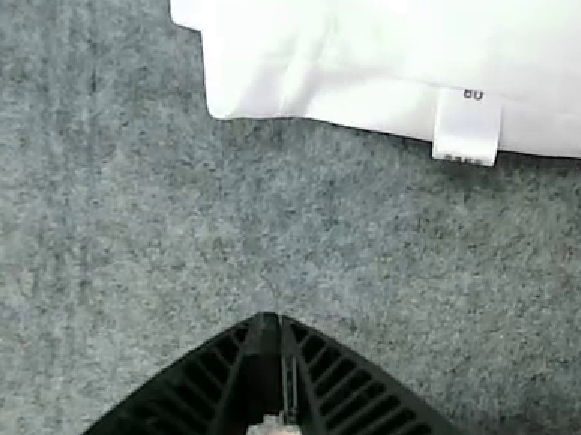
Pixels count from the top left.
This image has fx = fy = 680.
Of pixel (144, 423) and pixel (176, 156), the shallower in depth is pixel (144, 423).
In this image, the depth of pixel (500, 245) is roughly 178mm.
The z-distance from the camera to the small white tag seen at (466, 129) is 162mm.
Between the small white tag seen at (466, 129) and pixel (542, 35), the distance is 28mm.
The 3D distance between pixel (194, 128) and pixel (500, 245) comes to 85mm.
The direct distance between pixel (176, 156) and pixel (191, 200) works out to 12mm.
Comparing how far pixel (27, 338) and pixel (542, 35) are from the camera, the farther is pixel (27, 338).
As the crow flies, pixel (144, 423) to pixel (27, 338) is 108mm.
